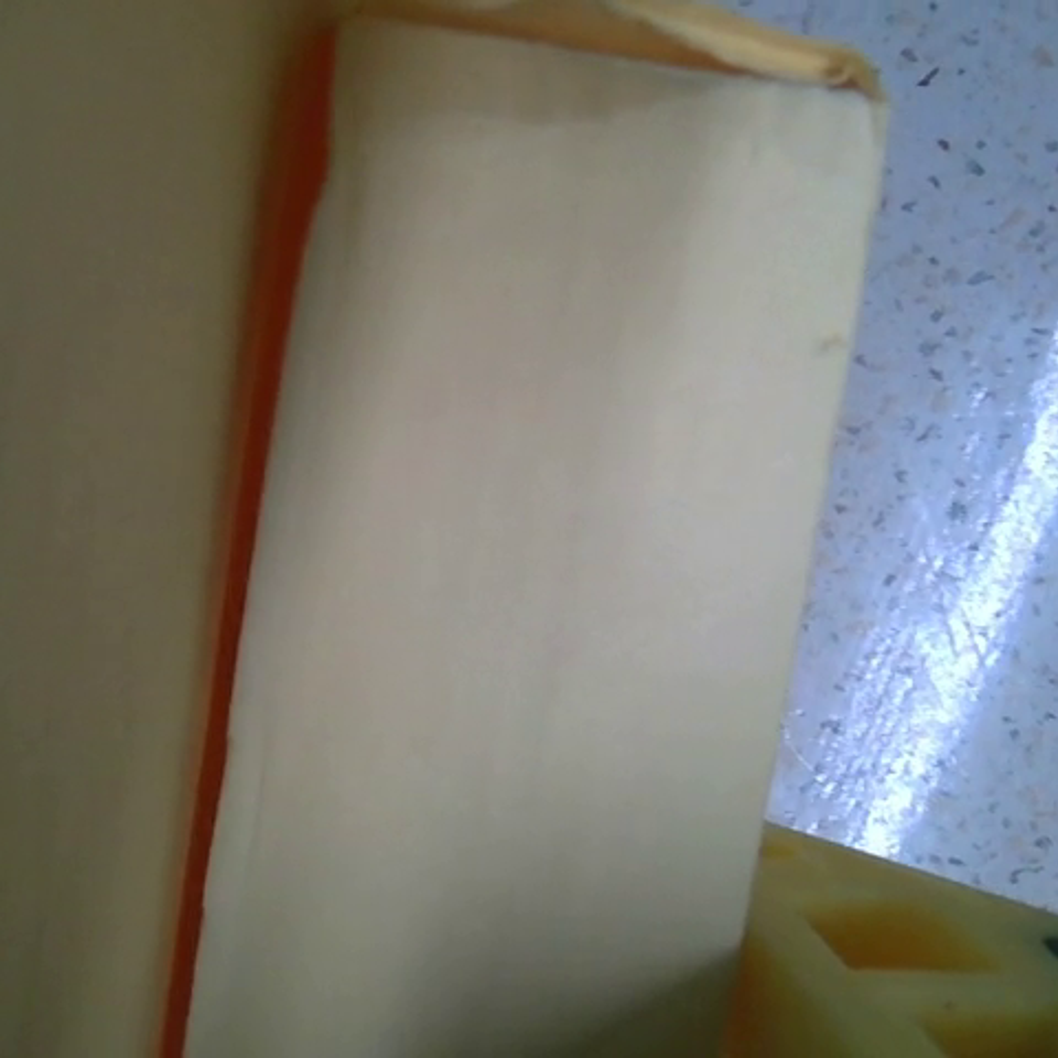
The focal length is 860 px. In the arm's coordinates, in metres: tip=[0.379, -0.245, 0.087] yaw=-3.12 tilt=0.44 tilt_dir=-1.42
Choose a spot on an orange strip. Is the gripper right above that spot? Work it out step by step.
Orange strip: pixel (305, 126)
Spot straight below the gripper: (417, 843)
Offset right in the image ≈ -0.005 m
Offset up in the image ≈ 0.061 m
Image right, in the arm's axes = (cos(yaw), sin(yaw)) = (cos(-3.12), sin(-3.12)) = (-1.000, -0.022)
Image up, in the arm's axes = (-sin(yaw), cos(yaw)) = (0.022, -1.000)
Move = offset right * image right + offset up * image up = -0.005 * (-1.000, -0.022) + 0.061 * (0.022, -1.000) = (0.006, -0.061) m
Goal = tip + move = (0.379, -0.245) + (0.006, -0.061) = (0.385, -0.306) m
Distance to move = sqrt(0.006^2 + (-0.061)^2) = 0.061 m
Lined up (within 0.02 m)? 0.061 >= 0.02, so no
